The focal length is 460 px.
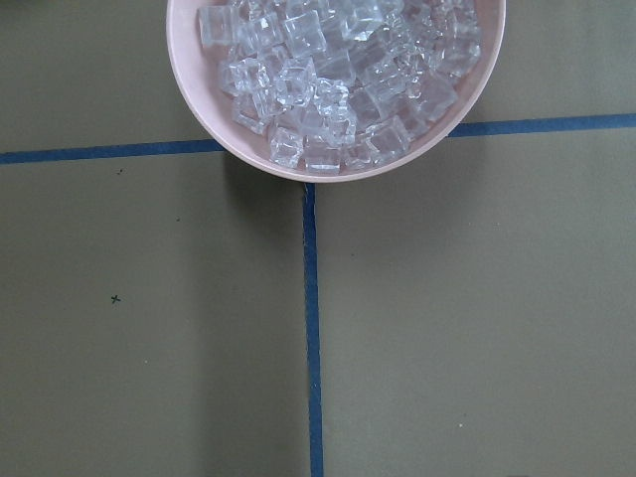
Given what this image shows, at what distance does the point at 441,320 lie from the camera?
1.191 feet

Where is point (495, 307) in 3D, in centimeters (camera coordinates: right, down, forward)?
(13.8, 5.5, 35.9)

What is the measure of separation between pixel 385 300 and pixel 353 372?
63 millimetres

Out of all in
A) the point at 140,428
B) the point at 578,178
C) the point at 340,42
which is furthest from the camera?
the point at 140,428

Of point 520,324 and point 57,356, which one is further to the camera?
point 57,356

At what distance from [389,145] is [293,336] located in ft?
0.560

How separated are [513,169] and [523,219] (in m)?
0.040

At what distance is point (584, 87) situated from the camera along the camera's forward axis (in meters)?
0.355

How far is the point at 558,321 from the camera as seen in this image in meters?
0.355

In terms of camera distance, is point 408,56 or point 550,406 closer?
point 408,56

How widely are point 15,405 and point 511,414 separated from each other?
1.362ft

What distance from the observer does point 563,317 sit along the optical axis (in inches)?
13.97

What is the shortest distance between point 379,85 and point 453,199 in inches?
4.37

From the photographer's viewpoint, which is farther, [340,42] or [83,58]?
[83,58]

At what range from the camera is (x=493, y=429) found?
359 millimetres

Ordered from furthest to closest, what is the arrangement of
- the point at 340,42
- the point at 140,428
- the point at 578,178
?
the point at 140,428
the point at 578,178
the point at 340,42

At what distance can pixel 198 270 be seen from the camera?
0.383 meters

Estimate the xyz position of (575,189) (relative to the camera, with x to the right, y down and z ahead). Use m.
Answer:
(0.198, -0.037, 0.355)

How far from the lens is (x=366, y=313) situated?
0.369 meters

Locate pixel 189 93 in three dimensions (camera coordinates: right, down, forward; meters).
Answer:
(-0.082, -0.091, 0.291)

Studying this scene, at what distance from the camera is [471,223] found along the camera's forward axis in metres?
0.362

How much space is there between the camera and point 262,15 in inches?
12.55

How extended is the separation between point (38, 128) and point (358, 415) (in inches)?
14.36
